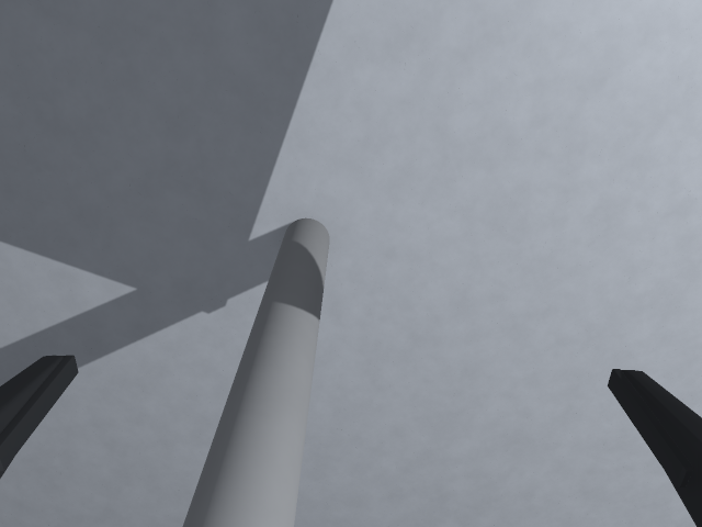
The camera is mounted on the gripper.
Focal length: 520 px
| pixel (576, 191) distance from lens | 99 centimeters. |
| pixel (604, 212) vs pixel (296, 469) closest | Pixel (296, 469). |
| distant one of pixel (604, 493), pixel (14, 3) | Pixel (604, 493). |
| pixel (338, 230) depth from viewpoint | 103 centimeters. |
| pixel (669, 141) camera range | 95 centimeters. |
